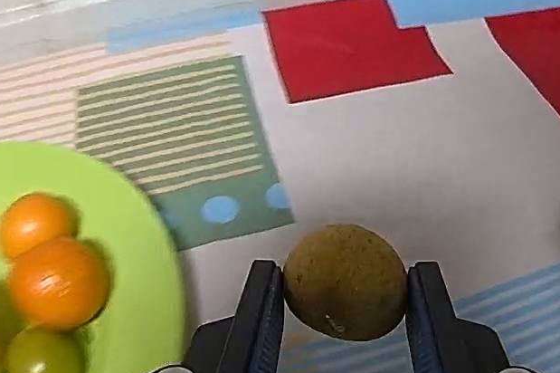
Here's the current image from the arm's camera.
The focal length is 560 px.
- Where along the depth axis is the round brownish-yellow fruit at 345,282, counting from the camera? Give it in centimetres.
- 11.3 centimetres
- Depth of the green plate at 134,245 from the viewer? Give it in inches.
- 8.8 inches
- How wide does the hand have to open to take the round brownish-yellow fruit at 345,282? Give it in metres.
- 0.027 metres
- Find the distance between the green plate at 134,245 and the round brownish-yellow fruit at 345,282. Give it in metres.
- 0.144 metres
